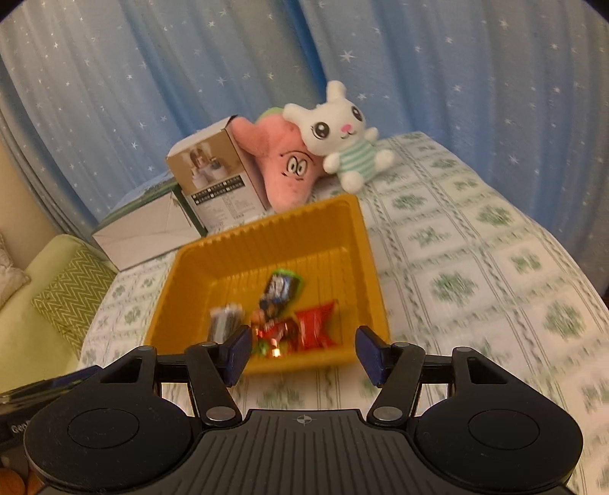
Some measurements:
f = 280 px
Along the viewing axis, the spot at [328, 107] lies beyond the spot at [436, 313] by 0.151 metres.
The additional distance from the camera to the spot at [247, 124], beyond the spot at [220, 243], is 0.064 metres.
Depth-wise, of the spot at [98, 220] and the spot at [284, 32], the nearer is the spot at [284, 32].
